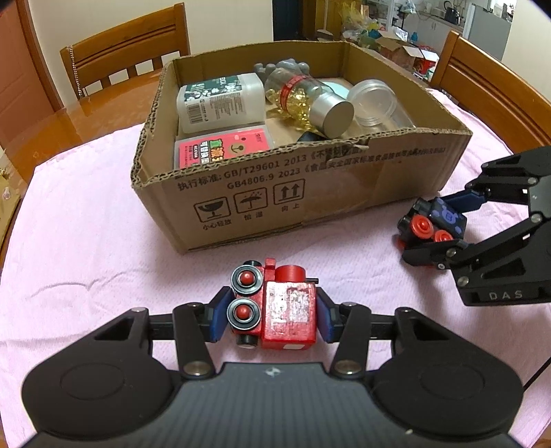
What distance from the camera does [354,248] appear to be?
0.186 meters

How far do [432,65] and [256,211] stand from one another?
357.4cm

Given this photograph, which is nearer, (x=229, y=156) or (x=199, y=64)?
(x=229, y=156)

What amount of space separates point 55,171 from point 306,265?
13.72 inches

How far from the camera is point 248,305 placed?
0.428 ft

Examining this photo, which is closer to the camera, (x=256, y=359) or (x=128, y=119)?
(x=256, y=359)

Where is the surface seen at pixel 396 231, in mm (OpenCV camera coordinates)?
(101, 0, 193)

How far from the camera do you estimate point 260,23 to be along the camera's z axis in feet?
4.802

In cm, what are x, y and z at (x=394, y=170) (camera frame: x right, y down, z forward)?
(8.7, -4.4, 16.6)

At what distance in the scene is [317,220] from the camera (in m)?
0.196

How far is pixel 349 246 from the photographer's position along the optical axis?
187 mm

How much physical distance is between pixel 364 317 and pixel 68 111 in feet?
2.041

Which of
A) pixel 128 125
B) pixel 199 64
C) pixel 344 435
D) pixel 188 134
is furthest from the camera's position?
pixel 128 125

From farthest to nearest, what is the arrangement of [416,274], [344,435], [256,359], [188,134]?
[188,134]
[416,274]
[256,359]
[344,435]

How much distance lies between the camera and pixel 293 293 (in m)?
0.135

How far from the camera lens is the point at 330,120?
0.203 metres

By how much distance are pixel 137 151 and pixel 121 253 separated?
0.302 feet

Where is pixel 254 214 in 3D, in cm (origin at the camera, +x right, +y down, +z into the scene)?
(-1.2, -1.1, 16.8)

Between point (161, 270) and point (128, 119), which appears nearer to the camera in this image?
point (161, 270)

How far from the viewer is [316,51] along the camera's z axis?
295 millimetres

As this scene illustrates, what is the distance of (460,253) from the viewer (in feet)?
0.406

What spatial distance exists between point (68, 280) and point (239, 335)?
16.6cm

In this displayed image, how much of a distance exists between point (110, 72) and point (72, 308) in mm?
713
